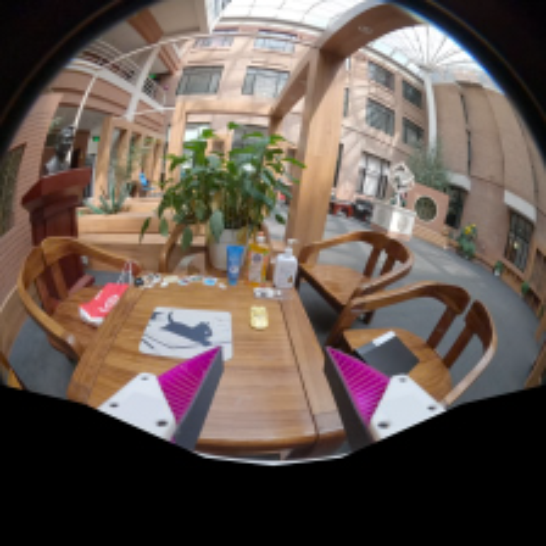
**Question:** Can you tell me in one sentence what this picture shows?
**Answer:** A gripper with two magenta-lined jaws reaches over a wooden table with bottles, a mat and other small items, surrounded by wooden chairs in a bright, glass-roofed courtyard.

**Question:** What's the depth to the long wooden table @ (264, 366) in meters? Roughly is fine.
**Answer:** around 0.5 metres

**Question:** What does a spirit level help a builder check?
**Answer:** Whether a surface is level

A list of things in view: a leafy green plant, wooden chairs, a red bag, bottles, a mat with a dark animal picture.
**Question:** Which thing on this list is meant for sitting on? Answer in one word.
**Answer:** Chairs

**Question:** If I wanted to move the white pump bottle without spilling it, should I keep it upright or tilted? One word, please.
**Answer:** Upright

